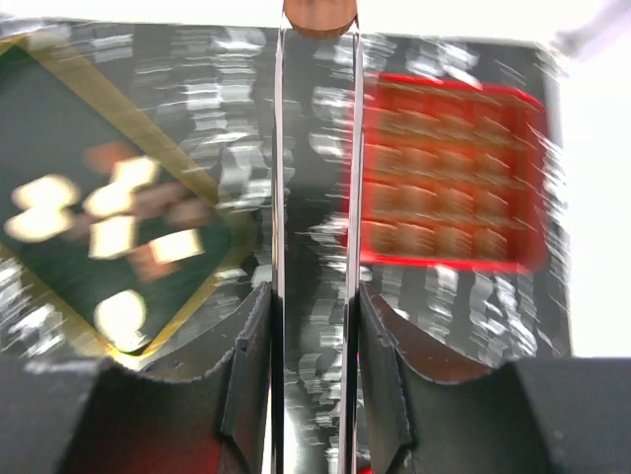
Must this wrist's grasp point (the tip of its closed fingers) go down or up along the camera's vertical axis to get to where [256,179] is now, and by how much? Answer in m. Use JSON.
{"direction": "up", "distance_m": 0.086}

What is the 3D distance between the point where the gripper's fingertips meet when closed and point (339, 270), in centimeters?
26.6

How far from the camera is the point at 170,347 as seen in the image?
0.385m

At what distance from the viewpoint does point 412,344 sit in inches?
3.39

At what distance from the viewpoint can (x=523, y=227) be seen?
0.399m

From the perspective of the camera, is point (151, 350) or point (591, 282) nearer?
point (151, 350)

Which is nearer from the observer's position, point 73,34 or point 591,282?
point 73,34

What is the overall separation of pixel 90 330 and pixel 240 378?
0.382 meters

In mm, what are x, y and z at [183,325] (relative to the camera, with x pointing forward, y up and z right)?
(390, -85, -137)

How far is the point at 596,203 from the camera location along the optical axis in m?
0.447

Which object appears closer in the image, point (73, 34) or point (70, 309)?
point (70, 309)

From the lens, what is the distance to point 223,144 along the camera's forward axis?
413mm

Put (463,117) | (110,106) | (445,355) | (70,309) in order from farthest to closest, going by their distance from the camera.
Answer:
(463,117) > (110,106) > (70,309) > (445,355)

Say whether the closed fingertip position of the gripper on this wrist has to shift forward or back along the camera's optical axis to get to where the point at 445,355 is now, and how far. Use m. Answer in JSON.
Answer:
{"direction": "back", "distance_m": 0.070}

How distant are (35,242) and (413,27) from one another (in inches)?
18.63

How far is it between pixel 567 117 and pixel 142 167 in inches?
19.50

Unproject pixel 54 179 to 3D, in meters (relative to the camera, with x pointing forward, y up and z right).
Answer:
(0.387, 0.063, -0.268)

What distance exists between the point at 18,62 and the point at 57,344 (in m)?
0.291

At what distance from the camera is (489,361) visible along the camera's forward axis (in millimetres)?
422

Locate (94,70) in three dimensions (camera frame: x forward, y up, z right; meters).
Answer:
(0.405, 0.181, -0.239)

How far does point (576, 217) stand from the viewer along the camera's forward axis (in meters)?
0.452

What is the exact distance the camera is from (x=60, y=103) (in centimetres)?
39.7

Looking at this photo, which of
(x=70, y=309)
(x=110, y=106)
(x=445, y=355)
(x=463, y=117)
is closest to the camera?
(x=445, y=355)

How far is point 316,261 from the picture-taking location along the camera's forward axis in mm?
412

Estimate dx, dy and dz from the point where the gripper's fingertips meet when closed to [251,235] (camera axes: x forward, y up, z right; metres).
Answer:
(0.257, 0.025, -0.069)

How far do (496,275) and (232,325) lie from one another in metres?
0.400
